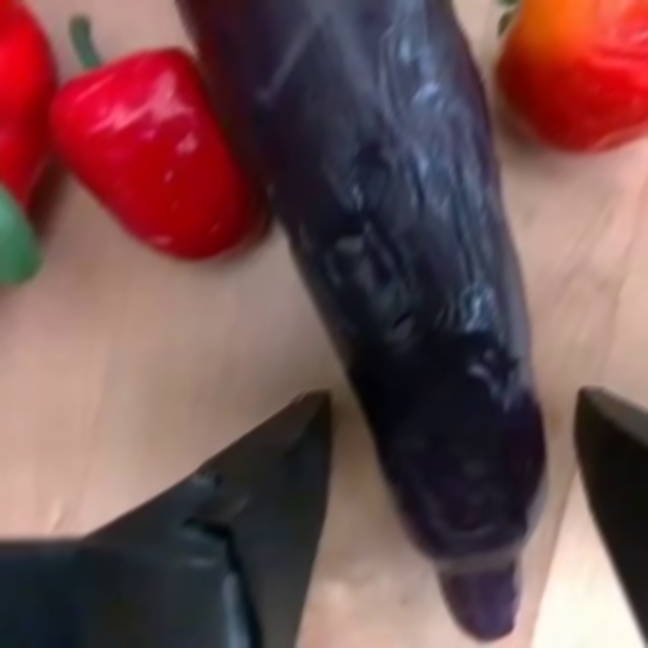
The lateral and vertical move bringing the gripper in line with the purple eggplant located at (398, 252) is 9 millimetres to the left and 37 millimetres up.
